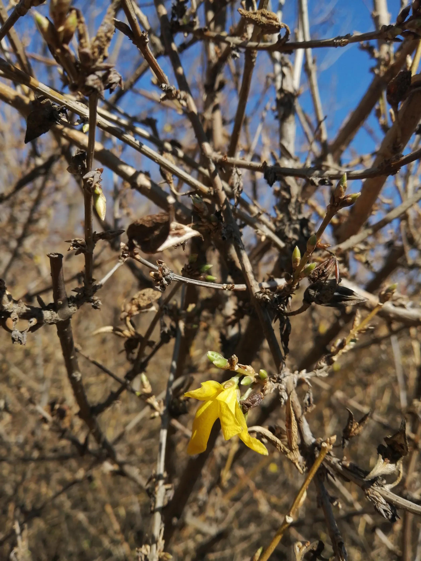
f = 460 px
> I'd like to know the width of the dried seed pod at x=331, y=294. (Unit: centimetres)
1.0 cm
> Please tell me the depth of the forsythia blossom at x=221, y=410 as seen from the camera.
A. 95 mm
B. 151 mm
B
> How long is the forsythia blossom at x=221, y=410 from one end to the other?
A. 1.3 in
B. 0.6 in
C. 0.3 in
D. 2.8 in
A
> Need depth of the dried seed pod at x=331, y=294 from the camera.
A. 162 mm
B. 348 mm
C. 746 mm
A
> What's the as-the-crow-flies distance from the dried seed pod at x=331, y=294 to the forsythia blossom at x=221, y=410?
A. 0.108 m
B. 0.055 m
B
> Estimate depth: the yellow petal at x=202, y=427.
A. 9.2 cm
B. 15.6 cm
B
